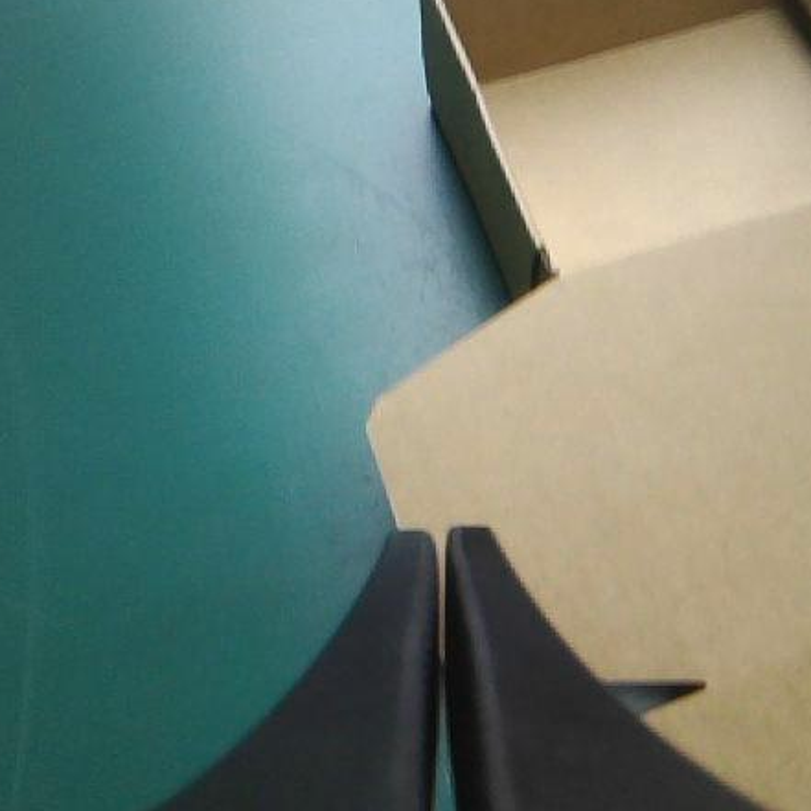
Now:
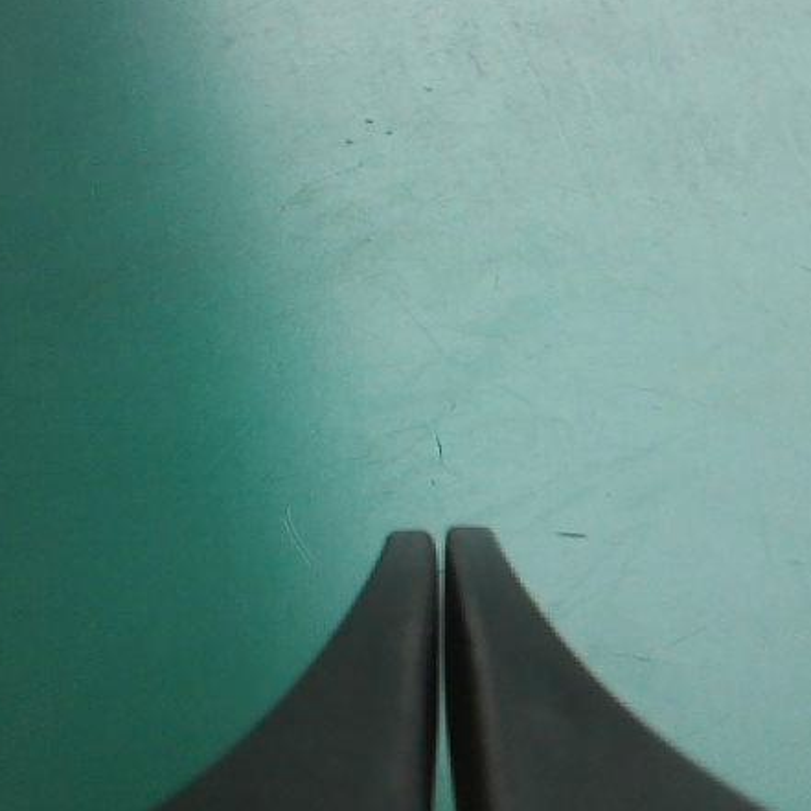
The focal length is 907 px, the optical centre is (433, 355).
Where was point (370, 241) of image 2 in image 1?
hidden
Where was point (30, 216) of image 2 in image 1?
[117, 570]
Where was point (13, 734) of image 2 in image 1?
out of view
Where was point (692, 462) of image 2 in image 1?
hidden
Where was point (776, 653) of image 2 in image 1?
out of view
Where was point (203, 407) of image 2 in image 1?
hidden
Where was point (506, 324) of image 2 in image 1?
hidden
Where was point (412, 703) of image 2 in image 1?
on the gripper
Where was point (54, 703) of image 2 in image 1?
out of view
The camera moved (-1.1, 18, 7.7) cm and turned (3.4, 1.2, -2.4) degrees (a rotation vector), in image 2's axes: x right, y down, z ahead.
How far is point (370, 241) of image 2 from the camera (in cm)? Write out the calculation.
Match in image 1: hidden, so can't triangulate
Depth ~ 34.9 cm
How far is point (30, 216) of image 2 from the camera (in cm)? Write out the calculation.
Match in image 1: (117, 570)
Lens distortion: small
Corrected for the turn = (117, 570) rotated by (-3.4, -1.2, 2.4) degrees = (80, 615)
Shift in y = 615 - 216 = 399 px
Pixels from centre = 615 - 355 = 260 px
Depth = (focal length * move down - pixels from centre * move ahead) / shift = (907 * 18 - 260 * 7.7) / 399 = (16326 - 2002) / 399 = 14324 / 399 = 35.9 cm
